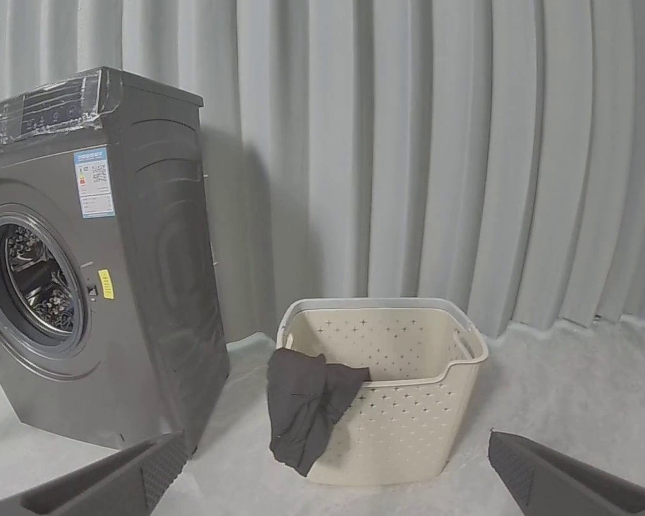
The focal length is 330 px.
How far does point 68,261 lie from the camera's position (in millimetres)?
517

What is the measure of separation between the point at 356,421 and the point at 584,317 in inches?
47.74

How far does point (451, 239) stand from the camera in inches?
41.03

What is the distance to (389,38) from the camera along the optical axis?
0.861 metres

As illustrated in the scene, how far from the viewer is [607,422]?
0.682 meters

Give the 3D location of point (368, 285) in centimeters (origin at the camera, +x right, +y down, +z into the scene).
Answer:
(16.1, 9.5, 114.6)

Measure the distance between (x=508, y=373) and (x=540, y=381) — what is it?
113mm

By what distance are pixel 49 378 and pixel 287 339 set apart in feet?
1.950

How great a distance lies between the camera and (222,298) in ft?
3.549

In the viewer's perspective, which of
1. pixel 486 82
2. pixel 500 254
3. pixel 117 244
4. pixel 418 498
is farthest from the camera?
pixel 500 254

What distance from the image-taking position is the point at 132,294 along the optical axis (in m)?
0.523

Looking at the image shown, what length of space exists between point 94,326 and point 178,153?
0.407 m

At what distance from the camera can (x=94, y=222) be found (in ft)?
1.580

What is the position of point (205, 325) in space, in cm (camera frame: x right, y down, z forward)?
(-30.8, 17.6, 82.0)

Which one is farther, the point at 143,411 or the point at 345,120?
the point at 345,120

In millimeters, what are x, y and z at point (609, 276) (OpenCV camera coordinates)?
(1218, 65, 1103)

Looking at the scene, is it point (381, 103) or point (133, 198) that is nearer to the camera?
point (133, 198)

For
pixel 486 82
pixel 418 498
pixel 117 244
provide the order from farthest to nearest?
pixel 486 82 > pixel 418 498 > pixel 117 244

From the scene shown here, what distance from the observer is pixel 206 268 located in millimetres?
850

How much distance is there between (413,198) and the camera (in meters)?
0.994

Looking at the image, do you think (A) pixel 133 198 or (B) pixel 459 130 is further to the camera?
(B) pixel 459 130

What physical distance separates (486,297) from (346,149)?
0.723 metres

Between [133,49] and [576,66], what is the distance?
144.7 cm
